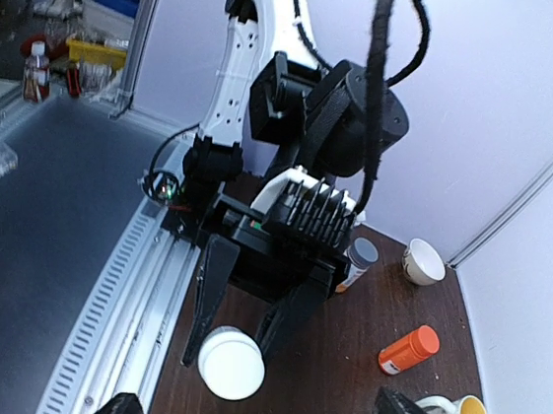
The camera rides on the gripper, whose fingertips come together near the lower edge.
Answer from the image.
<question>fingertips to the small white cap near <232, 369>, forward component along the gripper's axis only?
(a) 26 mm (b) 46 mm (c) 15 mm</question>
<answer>b</answer>
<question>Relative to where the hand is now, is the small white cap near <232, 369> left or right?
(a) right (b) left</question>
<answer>b</answer>
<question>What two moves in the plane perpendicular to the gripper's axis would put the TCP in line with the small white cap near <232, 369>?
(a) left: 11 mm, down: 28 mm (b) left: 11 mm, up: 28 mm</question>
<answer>a</answer>
